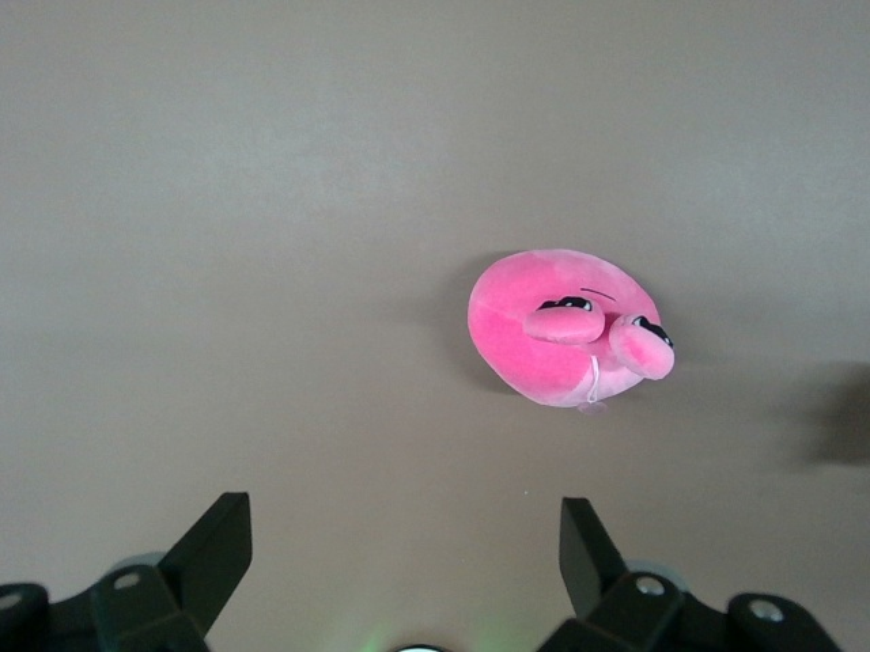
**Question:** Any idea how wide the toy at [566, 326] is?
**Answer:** ~16.1cm

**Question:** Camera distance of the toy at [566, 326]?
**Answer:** ~40.1cm

